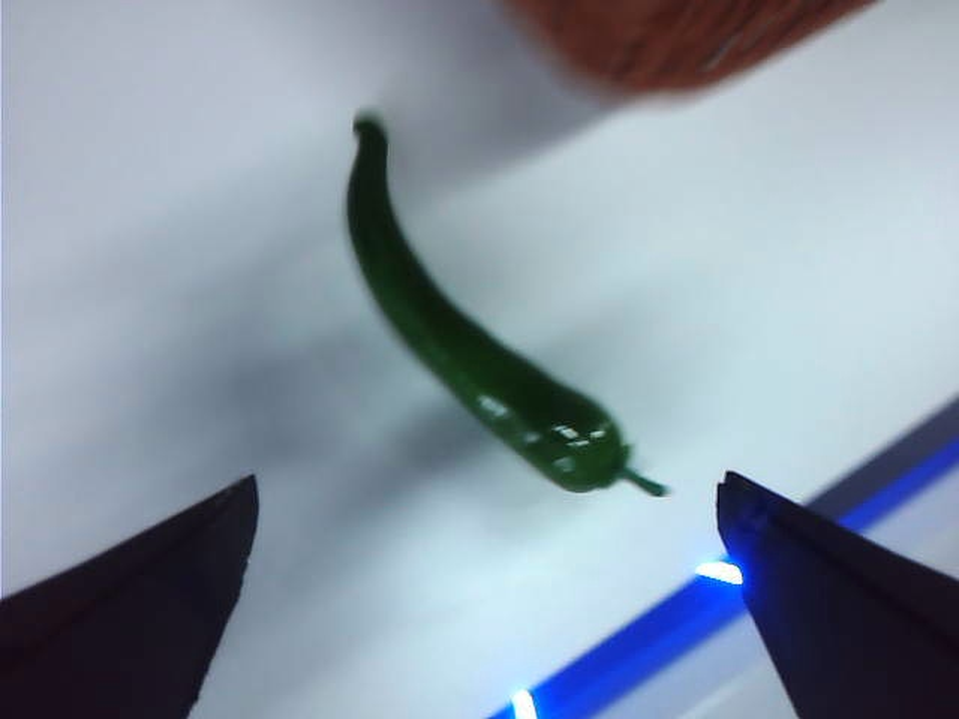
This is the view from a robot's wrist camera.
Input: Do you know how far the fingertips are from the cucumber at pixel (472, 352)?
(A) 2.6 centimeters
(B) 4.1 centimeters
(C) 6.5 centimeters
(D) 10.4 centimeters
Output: D
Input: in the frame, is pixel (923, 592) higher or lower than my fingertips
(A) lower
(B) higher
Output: A
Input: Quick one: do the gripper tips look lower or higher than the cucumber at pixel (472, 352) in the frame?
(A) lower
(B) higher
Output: A
